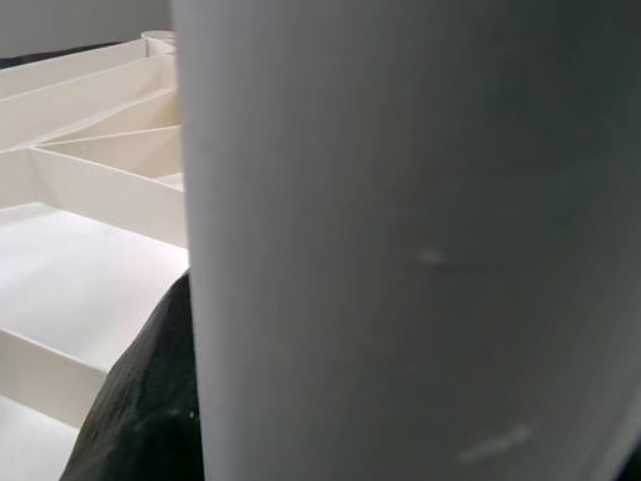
Input: What distance separates pixel (x=237, y=45) from the camera? Reply in plain English.
Output: Pixel (x=237, y=45) appears at a camera distance of 0.050m.
Input: How far does pixel (x=606, y=415) lie from the point of view of this shot? Reply in plain English.
Output: The estimated depth of pixel (x=606, y=415) from the camera is 0.068m.
Input: Range to pixel (x=531, y=424)? Reply in plain English.
Output: The camera is separated from pixel (x=531, y=424) by 0.064m.
Input: Give me the depth of pixel (x=518, y=462). Reply in plain English.
Output: Pixel (x=518, y=462) is at a depth of 0.066m.
